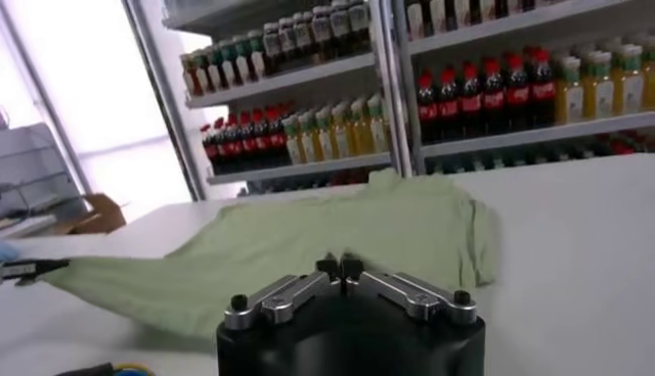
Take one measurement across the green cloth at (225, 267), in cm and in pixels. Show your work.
True size ≈ 57.1 cm
Opposite edges: (77, 295), (491, 217)
Size in pixels = √((491 − 77)² + (295 − 217)²) = 421 px
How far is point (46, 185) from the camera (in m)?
2.85
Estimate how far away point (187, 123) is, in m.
2.34
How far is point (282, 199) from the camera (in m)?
0.81
